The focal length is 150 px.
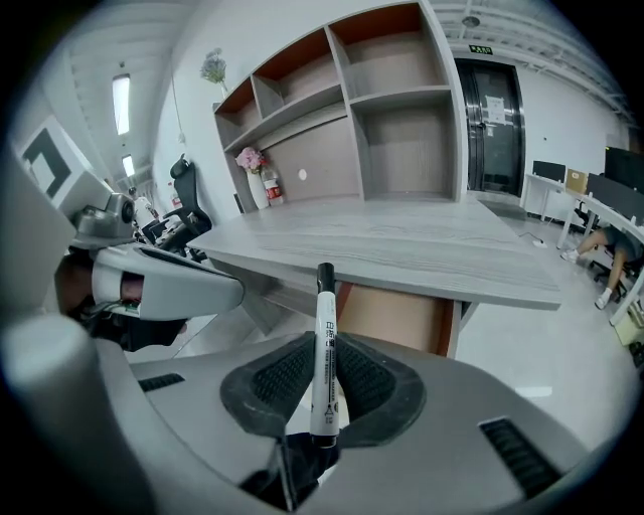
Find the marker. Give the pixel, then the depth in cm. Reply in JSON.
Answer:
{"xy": [325, 301], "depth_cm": 12.7}

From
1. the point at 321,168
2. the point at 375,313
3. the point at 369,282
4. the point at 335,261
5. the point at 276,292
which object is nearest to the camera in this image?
the point at 369,282

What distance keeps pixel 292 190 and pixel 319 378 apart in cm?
73.0

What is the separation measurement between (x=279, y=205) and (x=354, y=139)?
455mm

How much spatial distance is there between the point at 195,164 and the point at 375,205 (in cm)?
161.9

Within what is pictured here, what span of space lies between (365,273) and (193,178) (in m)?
1.69

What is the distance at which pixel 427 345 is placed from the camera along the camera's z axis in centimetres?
18.6

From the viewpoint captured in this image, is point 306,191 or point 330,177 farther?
point 306,191

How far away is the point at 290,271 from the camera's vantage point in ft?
0.66

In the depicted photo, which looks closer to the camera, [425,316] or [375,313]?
[425,316]

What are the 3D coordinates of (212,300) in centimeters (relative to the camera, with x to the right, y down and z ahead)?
(-7.6, 2.8, 8.7)

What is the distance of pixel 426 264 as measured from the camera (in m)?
0.14

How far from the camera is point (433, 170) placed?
14.56 inches

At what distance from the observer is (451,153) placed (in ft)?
0.93

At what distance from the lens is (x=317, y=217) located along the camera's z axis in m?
0.36

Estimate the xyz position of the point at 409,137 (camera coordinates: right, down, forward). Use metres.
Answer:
(0.253, -0.369, 0.352)

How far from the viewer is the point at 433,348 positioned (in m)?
0.18

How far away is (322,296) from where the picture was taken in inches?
5.14
